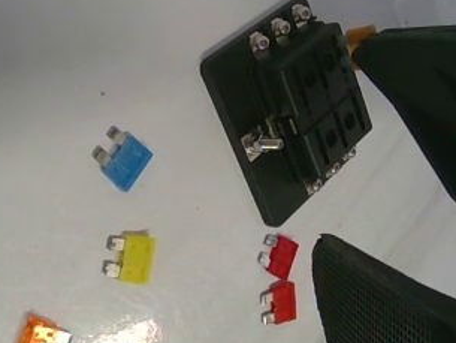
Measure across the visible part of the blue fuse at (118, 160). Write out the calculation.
Physical size ≈ 1.8 cm
Endpoints: (107, 176), (134, 138)
Size in pixels = √((134 - 107)² + (176 - 138)²) = 47 px
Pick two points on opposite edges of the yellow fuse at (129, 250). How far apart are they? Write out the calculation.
Physical size ≈ 1.9 cm
Endpoints: (125, 280), (133, 232)
Size in pixels = √((133 - 125)² + (280 - 232)²) = 49 px
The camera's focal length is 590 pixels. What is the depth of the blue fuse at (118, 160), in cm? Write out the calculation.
Distance from the camera = focal length · physical size / size in pixels = 590 · 1.8 / 47 = 22.6 cm
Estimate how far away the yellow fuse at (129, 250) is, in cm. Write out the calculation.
Distance from the camera = focal length · physical size / size in pixels = 590 · 1.9 / 49 = 22.9 cm
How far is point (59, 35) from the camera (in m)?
0.208
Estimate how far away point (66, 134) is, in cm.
21.2
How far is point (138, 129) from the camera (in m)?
0.229
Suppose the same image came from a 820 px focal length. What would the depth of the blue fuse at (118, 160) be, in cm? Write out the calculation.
Distance from the camera = focal length · physical size / size in pixels = 820 · 1.8 / 47 = 31.4 cm
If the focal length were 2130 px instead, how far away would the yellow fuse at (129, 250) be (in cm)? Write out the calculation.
Distance from the camera = focal length · physical size / size in pixels = 2130 · 1.9 / 49 = 82.6 cm
